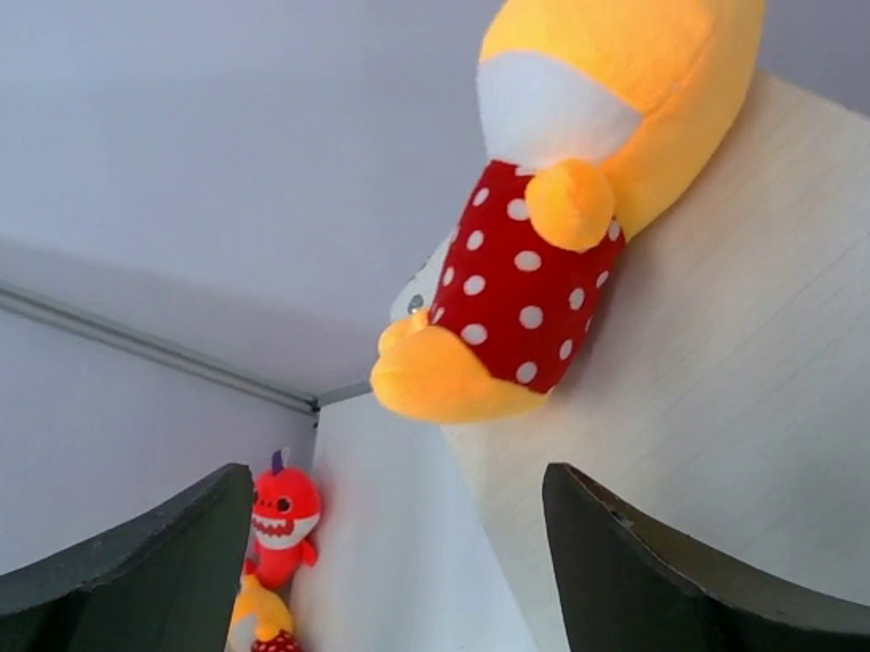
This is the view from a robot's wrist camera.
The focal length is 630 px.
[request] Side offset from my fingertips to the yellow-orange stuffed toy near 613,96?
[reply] right by 2.5 inches
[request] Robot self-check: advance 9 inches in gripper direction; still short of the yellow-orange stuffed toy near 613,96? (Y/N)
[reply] N
